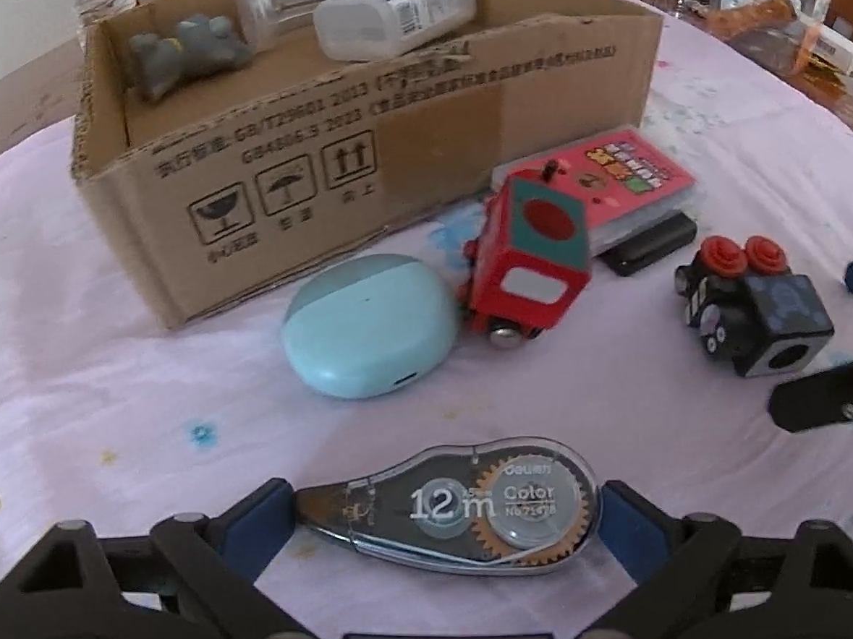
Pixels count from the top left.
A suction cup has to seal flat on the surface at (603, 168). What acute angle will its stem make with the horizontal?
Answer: 89°
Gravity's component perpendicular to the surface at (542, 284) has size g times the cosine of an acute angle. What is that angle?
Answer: 88°
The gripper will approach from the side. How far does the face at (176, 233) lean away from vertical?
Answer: 1°
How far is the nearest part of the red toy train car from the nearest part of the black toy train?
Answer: 5 centimetres
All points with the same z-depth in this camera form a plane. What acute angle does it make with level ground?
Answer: 38°
